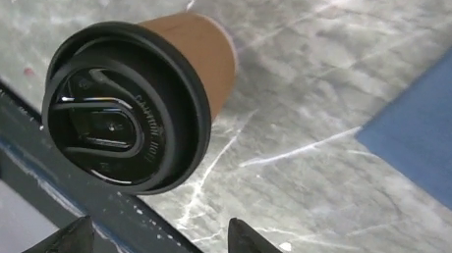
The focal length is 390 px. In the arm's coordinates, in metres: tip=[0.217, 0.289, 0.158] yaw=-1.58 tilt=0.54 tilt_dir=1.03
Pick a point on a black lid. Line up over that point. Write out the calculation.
Black lid: pixel (127, 113)
Spot straight below the gripper: (267, 94)
Gap right in the picture ≈ -0.035 m
Gap up in the picture ≈ 0.026 m (measured in the arm's xy plane; from this camera angle, the point appears below the landing spot)
Picture right, in the arm's axes = (cos(yaw), sin(yaw)) = (cos(-1.58), sin(-1.58)) = (-0.009, -1.000)
Picture up, in the arm's axes = (-sin(yaw), cos(yaw)) = (1.000, -0.009)
Move = gap right * picture right + gap up * picture up = -0.035 * (-0.009, -1.000) + 0.026 * (1.000, -0.009) = (0.026, 0.035) m
Target = tip + move = (0.217, 0.289) + (0.026, 0.035) = (0.243, 0.324) m
Length of the move = sqrt(0.026^2 + 0.035^2) = 0.044 m
Lined up already (within 0.02 m)? 0.044 >= 0.02, so no
